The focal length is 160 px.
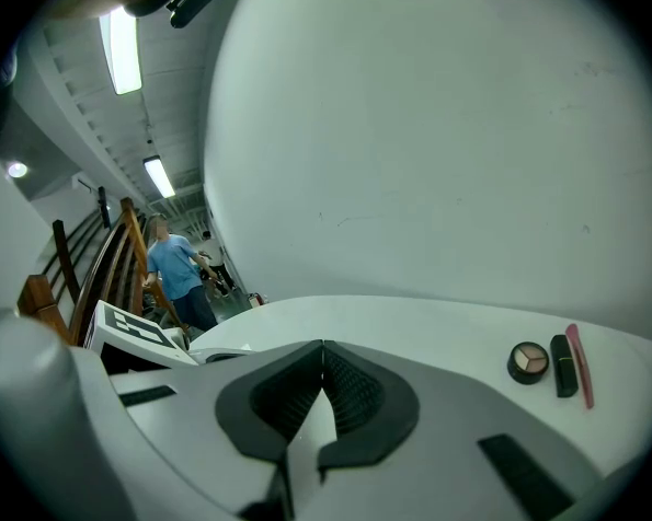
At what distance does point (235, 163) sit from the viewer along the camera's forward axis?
0.838 metres

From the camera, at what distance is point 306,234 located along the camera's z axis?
1.771 feet

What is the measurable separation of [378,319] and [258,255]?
40.30 inches

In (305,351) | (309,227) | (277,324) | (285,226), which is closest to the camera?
(305,351)

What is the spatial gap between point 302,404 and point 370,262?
0.329 metres

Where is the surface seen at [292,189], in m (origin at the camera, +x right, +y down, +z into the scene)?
(-0.109, -0.226, 0.501)

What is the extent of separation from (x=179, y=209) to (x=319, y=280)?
4186 mm

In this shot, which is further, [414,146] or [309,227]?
[309,227]

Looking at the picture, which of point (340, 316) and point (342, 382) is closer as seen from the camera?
point (342, 382)

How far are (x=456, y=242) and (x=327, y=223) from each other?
12.08 inches

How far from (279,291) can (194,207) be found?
12.638ft

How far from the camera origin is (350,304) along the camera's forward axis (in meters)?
0.379

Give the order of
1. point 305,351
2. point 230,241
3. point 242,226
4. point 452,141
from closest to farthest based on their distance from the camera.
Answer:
point 305,351, point 452,141, point 242,226, point 230,241

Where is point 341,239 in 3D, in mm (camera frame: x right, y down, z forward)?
(39, -55, 422)

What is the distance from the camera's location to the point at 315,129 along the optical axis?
13.18 inches

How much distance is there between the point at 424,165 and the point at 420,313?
0.811 feet

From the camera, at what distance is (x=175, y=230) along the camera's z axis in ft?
10.984

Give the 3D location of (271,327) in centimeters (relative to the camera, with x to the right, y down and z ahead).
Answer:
(-14.1, 17.3, 39.7)

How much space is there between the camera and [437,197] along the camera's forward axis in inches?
8.58

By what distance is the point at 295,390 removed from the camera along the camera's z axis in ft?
0.241

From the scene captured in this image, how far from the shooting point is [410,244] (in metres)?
0.285

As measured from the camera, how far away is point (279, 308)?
489mm

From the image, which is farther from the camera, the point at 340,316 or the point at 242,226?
the point at 242,226
